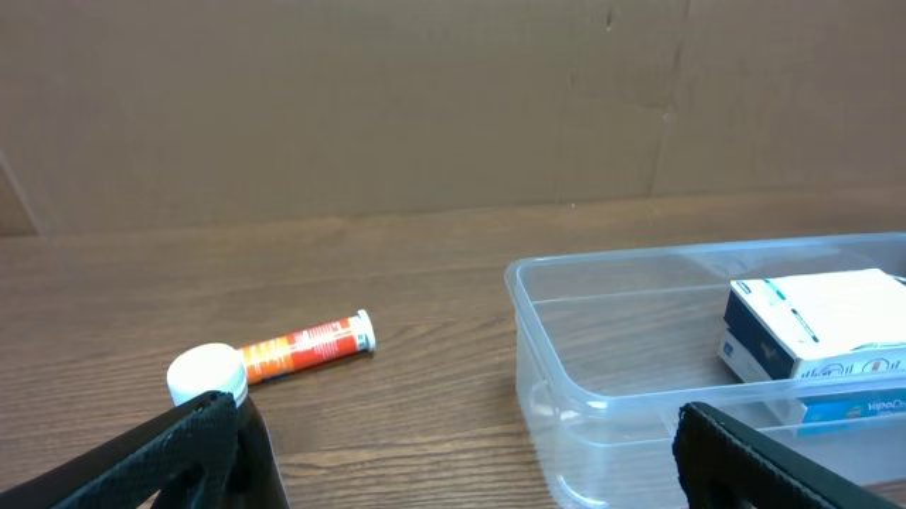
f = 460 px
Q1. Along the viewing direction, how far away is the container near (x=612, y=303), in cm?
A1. Around 33.0 cm

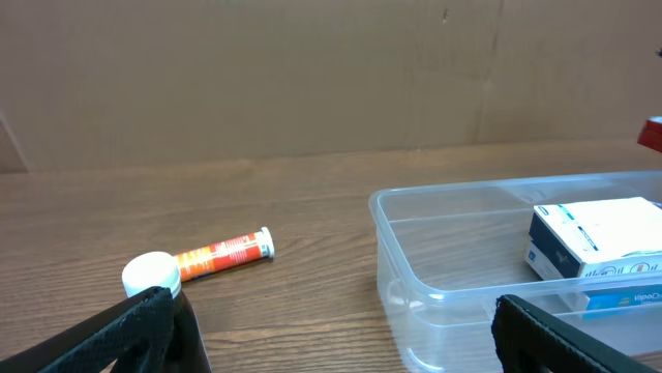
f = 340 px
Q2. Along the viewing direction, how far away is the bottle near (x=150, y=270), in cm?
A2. Around 19.6 cm

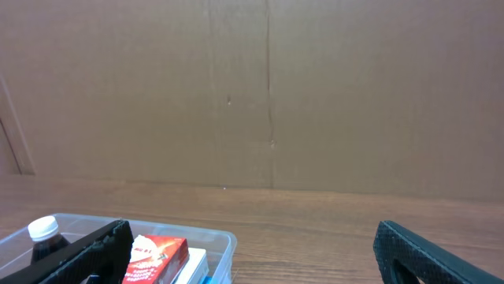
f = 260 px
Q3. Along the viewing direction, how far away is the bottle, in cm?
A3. Around 35.0 cm

